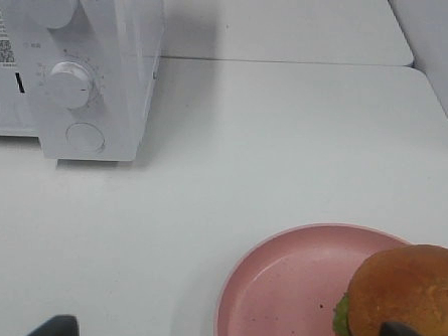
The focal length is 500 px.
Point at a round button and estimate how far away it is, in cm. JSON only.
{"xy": [86, 138], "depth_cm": 47.5}
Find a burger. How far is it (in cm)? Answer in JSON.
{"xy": [426, 287], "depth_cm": 31.6}
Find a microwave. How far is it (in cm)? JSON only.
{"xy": [58, 72], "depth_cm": 41.8}
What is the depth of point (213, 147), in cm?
53.6
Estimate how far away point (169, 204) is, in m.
0.476
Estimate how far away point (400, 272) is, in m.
0.327
